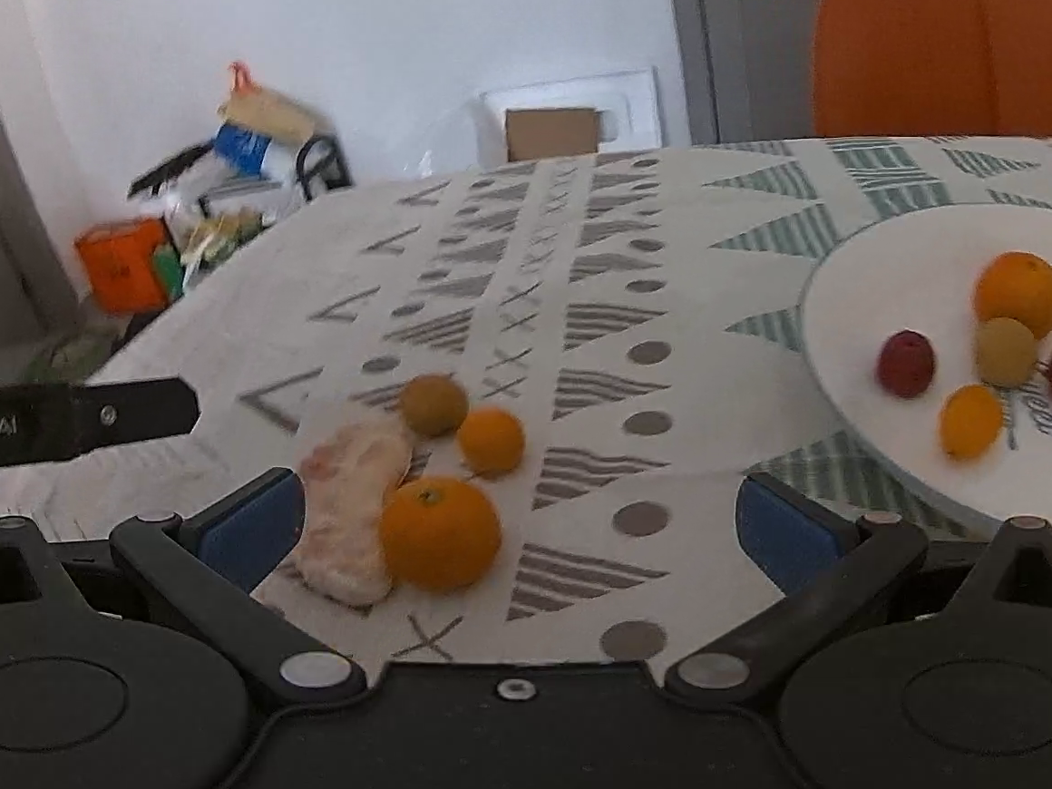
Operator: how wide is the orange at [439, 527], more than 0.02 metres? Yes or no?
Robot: Yes.
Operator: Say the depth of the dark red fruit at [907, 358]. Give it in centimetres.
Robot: 21.9 centimetres.
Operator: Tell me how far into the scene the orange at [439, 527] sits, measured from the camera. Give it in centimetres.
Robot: 19.6 centimetres.
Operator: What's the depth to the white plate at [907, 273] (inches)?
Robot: 10.2 inches.
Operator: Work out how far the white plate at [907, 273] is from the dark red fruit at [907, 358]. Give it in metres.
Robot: 0.058 metres.
